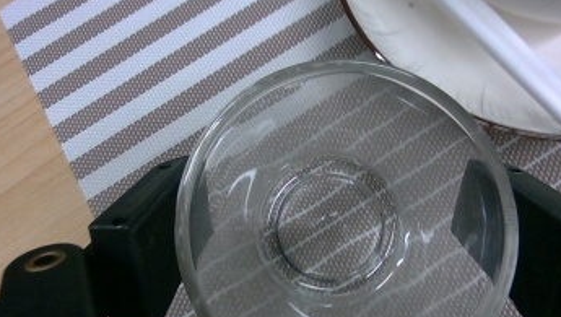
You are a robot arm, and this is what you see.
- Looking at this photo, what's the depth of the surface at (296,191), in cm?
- 15.2 cm
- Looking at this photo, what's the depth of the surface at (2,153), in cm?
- 19.1 cm
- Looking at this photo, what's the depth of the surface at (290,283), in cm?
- 13.6 cm
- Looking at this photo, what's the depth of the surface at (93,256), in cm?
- 7.0 cm
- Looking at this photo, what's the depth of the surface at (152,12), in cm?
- 19.4 cm
